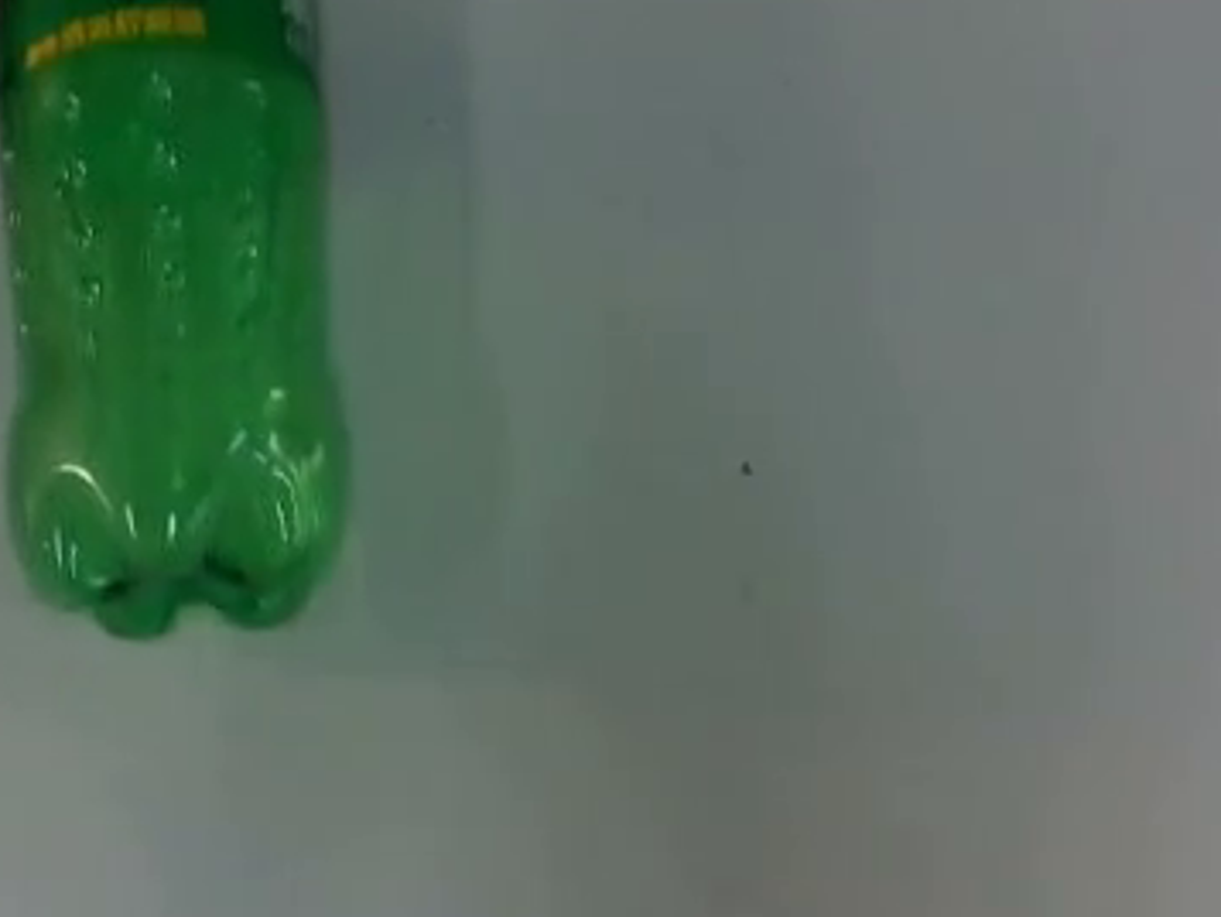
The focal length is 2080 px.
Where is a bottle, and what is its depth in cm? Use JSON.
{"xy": [179, 470], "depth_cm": 37.2}
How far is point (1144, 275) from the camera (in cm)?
43.2
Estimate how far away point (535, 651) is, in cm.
41.6
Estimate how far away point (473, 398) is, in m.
0.431
